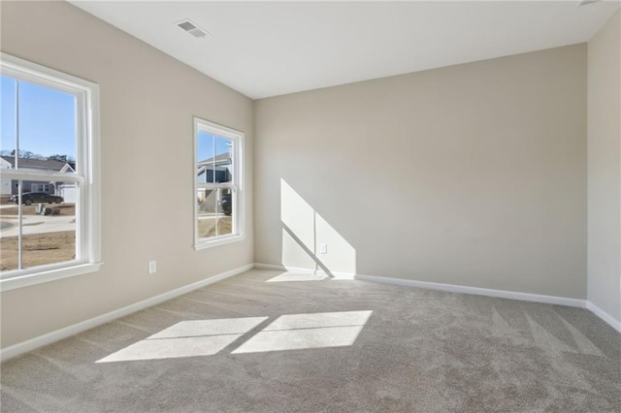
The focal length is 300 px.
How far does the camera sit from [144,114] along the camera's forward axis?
306 cm

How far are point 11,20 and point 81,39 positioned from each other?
479 mm

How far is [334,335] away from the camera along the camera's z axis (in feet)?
8.25

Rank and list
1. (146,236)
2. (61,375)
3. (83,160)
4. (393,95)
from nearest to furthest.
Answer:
(61,375), (83,160), (146,236), (393,95)

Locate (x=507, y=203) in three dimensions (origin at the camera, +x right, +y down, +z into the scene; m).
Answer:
(2.21, -0.04, 3.39)

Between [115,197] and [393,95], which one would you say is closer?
[115,197]

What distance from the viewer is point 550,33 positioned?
2.90 m

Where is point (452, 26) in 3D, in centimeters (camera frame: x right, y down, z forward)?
(132, -167, 281)

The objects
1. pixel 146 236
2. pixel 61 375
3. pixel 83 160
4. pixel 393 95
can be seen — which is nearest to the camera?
pixel 61 375

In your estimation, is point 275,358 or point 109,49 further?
point 109,49

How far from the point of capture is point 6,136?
2199mm

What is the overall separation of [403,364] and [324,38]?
294 cm

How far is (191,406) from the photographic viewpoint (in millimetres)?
1656

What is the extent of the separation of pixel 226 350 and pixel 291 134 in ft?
10.5

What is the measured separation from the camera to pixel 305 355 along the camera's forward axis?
7.23ft

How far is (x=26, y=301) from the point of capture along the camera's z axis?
7.27 ft

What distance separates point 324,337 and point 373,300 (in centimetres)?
106

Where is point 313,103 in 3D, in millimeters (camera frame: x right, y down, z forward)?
(50, -1508, 4418)

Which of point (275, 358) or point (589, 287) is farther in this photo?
point (589, 287)

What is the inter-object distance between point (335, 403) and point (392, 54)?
3.32 meters

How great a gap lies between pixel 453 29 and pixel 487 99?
1.00 m

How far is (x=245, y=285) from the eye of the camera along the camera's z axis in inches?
155

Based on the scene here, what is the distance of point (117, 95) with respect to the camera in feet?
9.23
